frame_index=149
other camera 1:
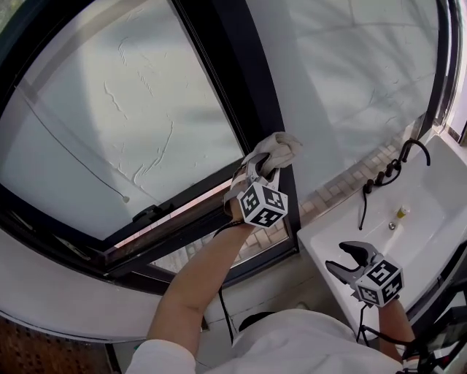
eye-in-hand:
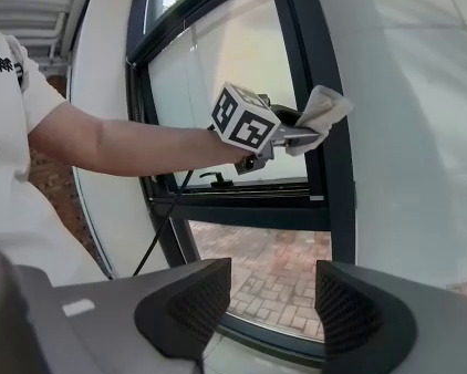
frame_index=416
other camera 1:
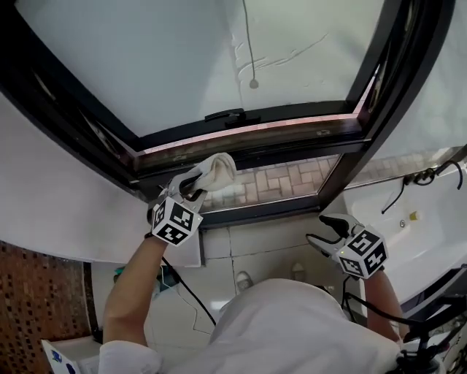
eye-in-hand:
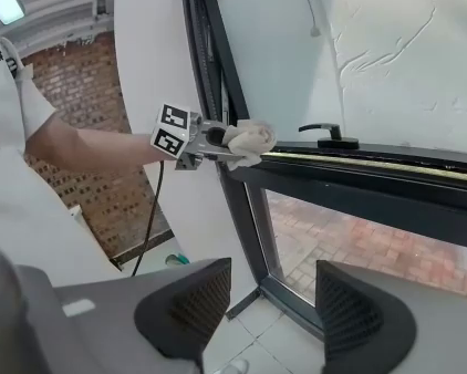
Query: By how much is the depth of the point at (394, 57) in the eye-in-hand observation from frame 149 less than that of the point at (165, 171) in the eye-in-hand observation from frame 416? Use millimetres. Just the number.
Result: 429
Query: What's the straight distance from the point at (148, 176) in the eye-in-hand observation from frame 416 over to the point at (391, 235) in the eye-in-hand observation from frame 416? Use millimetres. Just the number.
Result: 1749
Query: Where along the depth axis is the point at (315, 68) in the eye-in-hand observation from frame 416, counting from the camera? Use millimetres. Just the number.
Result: 322
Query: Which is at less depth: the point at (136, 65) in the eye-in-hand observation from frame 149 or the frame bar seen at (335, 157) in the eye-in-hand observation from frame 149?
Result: frame bar seen at (335, 157) in the eye-in-hand observation from frame 149
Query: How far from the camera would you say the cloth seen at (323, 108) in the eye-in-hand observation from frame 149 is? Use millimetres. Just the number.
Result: 247
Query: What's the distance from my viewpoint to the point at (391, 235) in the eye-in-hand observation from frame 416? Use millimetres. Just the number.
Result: 1008
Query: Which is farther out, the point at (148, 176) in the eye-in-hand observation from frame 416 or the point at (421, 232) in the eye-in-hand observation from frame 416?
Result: point at (148, 176) in the eye-in-hand observation from frame 416
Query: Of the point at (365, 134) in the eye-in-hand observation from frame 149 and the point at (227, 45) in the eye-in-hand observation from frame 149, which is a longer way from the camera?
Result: point at (227, 45) in the eye-in-hand observation from frame 149
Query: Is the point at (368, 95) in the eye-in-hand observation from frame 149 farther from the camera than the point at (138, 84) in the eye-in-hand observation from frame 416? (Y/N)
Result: N
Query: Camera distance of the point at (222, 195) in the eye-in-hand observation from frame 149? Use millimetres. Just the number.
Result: 551
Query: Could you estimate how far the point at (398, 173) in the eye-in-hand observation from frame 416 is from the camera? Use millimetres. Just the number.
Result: 179
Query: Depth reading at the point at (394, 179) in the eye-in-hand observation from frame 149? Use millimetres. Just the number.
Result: 281
